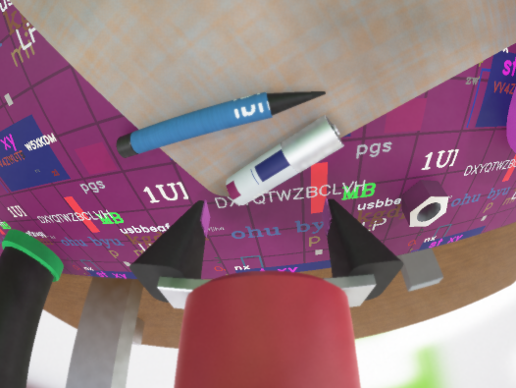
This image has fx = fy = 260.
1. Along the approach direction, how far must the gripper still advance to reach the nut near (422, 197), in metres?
~0.009 m
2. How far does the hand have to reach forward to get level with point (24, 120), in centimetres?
~1.4 cm
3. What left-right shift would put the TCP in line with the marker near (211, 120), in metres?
0.025 m left
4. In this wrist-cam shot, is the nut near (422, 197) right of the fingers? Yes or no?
Yes
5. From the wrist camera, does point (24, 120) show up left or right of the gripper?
Left
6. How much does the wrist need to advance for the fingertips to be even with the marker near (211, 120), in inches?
~0.2 in
